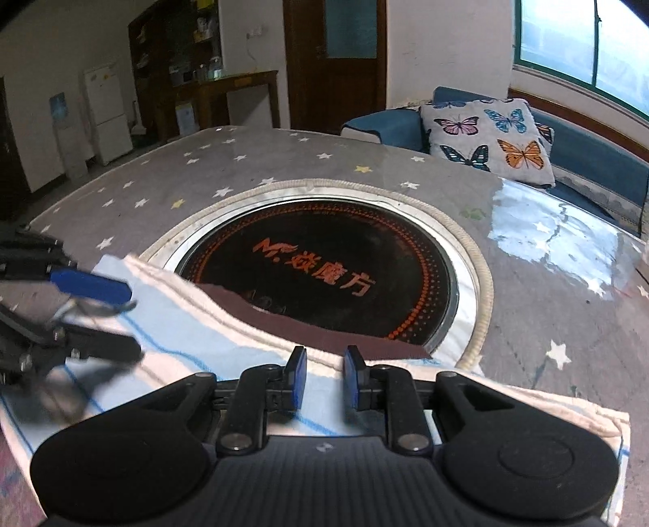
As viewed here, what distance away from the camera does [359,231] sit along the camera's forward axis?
0.29 m

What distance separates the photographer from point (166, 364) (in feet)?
0.52

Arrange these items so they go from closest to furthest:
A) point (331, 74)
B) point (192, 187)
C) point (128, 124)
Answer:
point (192, 187)
point (331, 74)
point (128, 124)

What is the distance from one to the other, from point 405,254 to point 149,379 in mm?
221

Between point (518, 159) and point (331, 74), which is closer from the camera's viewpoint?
point (518, 159)

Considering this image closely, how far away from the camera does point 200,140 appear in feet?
2.02

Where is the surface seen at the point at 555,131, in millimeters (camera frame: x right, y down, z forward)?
(1247, -809, 1119)

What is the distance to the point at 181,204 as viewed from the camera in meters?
0.35

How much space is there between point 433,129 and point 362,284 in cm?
138.2

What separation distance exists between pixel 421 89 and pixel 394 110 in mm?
500

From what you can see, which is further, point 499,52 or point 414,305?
point 499,52

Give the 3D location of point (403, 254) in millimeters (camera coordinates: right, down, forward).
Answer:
(70, -24, 260)

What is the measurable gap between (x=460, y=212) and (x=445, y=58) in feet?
5.87

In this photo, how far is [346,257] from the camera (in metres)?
0.26

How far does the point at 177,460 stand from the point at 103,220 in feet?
1.41

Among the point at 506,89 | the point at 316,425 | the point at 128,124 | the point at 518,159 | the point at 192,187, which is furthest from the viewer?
the point at 128,124

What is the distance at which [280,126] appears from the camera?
241.4 cm

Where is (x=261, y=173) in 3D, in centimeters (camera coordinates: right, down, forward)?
(-9.0, -15.5, 40.6)

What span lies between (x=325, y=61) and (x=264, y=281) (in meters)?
2.54

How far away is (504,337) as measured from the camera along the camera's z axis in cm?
18.2

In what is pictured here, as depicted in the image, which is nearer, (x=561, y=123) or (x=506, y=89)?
(x=561, y=123)

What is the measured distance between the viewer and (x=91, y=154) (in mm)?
3094

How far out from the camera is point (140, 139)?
11.592 feet
